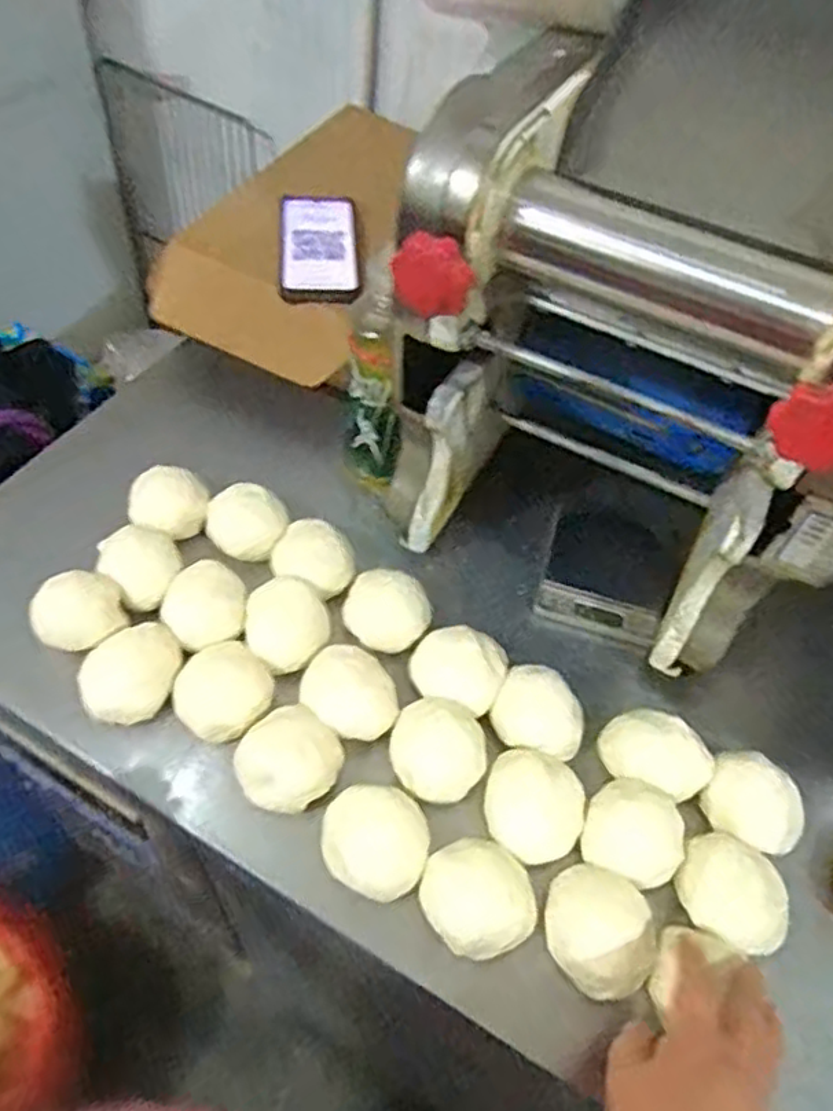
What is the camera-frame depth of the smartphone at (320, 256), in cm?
81.1
